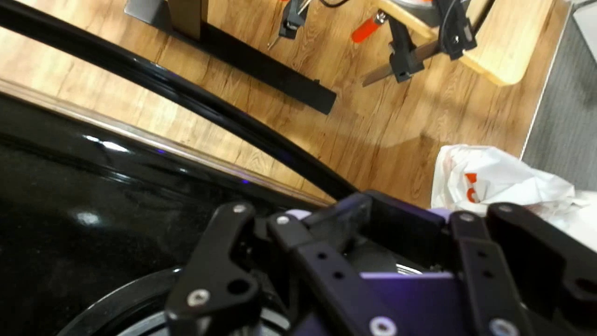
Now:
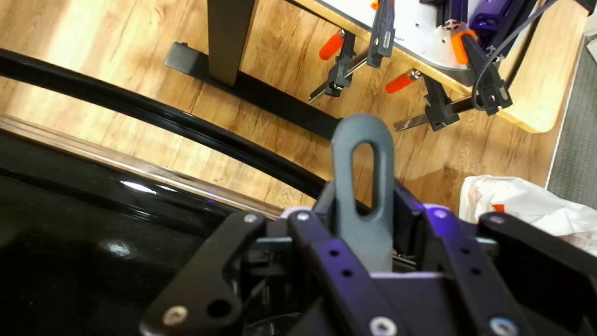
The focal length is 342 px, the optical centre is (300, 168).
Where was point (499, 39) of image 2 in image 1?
out of view
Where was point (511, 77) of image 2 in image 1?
[480, 20]
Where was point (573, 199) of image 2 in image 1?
[547, 170]
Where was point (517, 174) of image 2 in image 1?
[492, 144]
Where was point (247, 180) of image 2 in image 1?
[217, 142]
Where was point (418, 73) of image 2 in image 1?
[383, 17]
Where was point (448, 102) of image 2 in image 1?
[413, 48]
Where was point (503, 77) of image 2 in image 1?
[471, 18]
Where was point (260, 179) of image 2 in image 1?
[230, 142]
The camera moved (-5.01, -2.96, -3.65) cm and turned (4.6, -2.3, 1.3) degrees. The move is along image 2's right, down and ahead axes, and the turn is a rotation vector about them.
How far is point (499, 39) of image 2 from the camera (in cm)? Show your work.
Same point in image 1: out of view, so can't triangulate
Estimated depth ≈ 41.0 cm
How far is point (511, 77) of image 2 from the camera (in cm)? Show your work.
Same point in image 1: (480, 20)
Lens distortion: small
Corrected for the turn = (480, 20) rotated by (-4.6, 2.3, -1.3) degrees = (489, 45)
Shift in y = 45 - 77 = -32 px
Pixels from centre = 45 - 168 = -123 px
Depth = (focal length * move down - pixels from centre * move ahead) / shift = (342 * (-2.96) - (-123) * (-3.65)) / (-32) = (-1012.32 - 448.95) / (-32) = -1461.27 / (-32) = 45.7 cm
